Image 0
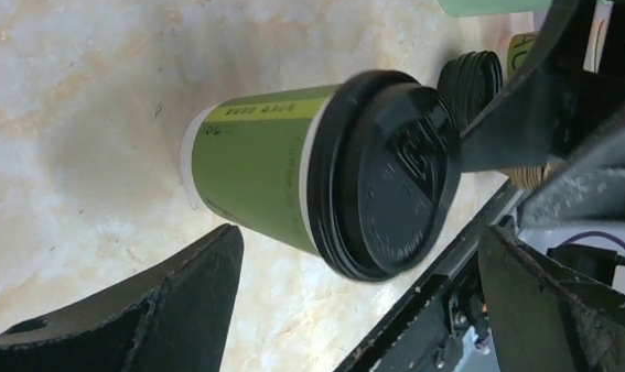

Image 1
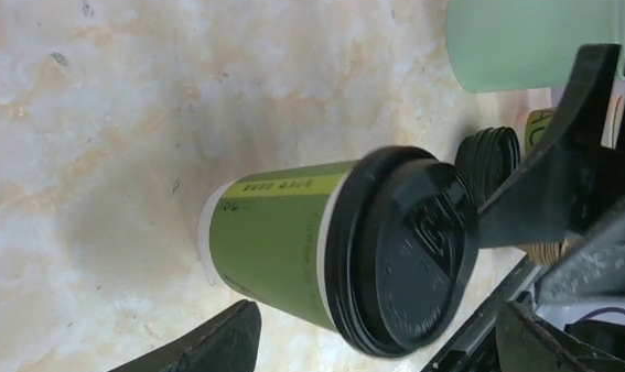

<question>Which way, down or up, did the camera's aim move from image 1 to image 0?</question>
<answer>down</answer>
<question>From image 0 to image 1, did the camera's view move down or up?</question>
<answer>up</answer>
